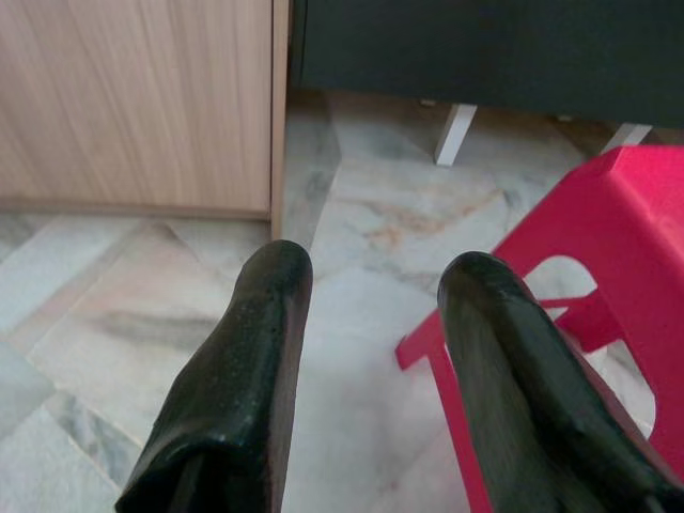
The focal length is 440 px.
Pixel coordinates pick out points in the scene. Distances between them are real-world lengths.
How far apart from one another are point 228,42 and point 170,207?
30.9 centimetres

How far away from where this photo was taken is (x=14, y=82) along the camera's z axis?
1.662 ft

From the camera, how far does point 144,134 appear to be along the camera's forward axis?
57.6cm

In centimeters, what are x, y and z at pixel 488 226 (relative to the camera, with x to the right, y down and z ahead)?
(29.1, -5.5, 89.4)

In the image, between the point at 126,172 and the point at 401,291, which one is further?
the point at 401,291

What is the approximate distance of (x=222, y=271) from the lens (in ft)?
2.405

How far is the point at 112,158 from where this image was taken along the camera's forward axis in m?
0.606

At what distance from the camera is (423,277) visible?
31.12 inches

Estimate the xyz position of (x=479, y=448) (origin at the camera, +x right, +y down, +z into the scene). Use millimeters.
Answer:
(25, 37, 82)

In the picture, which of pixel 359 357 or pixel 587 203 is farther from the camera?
pixel 359 357

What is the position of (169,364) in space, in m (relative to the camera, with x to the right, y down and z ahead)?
(-0.258, 0.162, 0.628)

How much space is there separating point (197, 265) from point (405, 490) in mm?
469

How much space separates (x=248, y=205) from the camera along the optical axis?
0.699 metres

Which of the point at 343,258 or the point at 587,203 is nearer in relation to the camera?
the point at 587,203

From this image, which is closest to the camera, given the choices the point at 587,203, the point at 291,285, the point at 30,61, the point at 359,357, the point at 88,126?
the point at 291,285

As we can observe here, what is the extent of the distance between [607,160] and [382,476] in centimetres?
46.6

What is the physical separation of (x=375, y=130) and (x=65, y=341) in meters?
0.747

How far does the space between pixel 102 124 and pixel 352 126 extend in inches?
22.86

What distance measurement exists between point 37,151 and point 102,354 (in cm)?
29.4

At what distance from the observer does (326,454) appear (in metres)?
0.582

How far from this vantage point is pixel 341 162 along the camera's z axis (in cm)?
93.9

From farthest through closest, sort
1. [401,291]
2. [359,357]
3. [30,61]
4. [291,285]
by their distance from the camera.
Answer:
[401,291] → [359,357] → [30,61] → [291,285]

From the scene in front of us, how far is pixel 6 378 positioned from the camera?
1.912ft
